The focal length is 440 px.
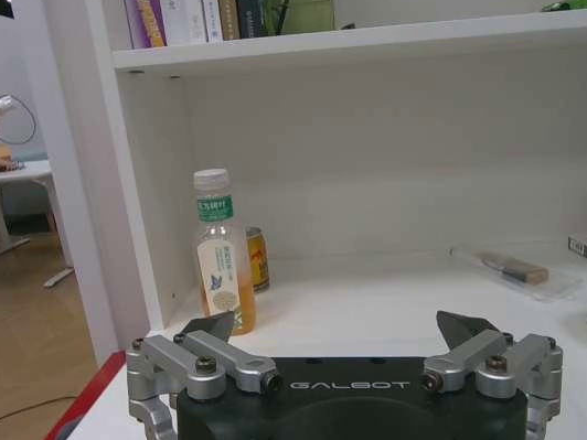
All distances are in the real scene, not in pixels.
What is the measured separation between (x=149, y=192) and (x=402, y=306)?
14.28 inches

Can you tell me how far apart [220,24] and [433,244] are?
49.8 centimetres

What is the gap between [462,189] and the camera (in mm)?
732

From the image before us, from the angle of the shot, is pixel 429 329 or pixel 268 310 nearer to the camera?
pixel 429 329

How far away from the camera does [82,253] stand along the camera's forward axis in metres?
0.816

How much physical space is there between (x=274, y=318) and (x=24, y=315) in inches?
94.23

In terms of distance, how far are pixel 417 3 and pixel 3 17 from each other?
15.695ft

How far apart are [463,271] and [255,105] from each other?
42.8cm

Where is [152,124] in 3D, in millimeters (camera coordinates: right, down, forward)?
(-186, -128, 585)

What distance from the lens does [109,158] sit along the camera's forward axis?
30.17 inches

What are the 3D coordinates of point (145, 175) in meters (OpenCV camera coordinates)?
(-0.184, -0.055, 0.551)

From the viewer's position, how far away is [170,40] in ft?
1.748

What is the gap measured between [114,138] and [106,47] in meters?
0.098

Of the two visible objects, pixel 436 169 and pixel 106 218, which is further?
pixel 106 218

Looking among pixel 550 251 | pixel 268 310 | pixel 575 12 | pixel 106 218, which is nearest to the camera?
pixel 575 12

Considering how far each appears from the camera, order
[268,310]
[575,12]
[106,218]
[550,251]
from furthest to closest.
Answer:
[106,218], [550,251], [268,310], [575,12]

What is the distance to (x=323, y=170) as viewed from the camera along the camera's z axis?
0.741 metres

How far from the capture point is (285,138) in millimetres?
732

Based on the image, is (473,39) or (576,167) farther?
(576,167)

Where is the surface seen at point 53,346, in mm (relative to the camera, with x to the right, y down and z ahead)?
(-1129, 599, 2091)

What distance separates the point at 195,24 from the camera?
20.52 inches

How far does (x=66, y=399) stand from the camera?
169.1cm

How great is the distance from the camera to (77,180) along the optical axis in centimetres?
77.8
